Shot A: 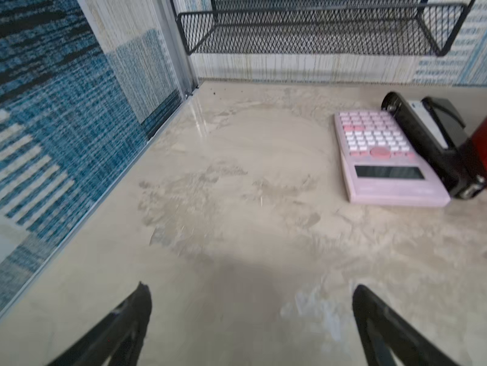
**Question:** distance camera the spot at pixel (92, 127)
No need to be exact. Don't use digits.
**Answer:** Twenty-nine centimetres.

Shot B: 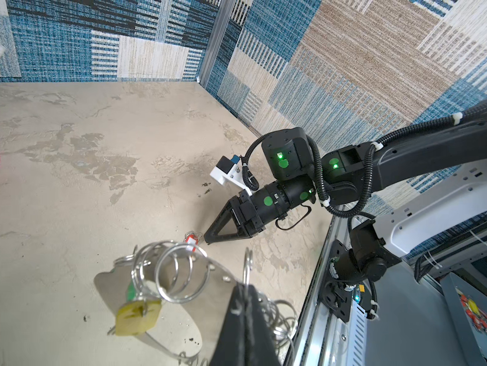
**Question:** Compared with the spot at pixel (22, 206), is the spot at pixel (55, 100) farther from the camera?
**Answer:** Yes.

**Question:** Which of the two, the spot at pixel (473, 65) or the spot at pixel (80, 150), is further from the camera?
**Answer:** The spot at pixel (473, 65).

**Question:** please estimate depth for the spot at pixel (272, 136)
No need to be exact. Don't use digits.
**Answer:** Thirty-two centimetres.

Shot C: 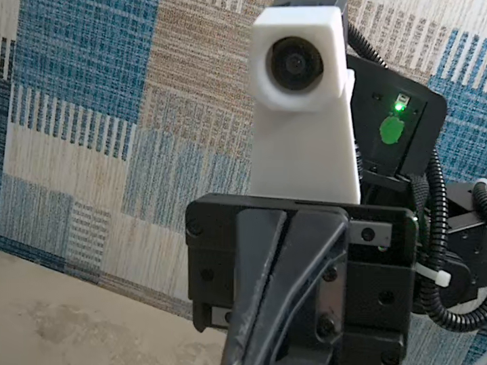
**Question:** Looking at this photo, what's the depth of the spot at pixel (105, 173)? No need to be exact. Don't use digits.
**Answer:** Seventy-six centimetres.

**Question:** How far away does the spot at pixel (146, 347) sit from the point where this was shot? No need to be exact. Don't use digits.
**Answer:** Sixty-three centimetres.

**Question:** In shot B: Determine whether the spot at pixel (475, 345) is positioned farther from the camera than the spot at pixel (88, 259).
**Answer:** Yes.

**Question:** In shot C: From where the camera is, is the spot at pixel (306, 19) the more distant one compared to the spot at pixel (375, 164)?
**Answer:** No.

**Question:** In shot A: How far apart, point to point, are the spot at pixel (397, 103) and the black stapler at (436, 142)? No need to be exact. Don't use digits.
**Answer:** Eight centimetres.

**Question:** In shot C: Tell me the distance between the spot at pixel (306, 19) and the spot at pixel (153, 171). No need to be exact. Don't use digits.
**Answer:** Sixty-one centimetres.

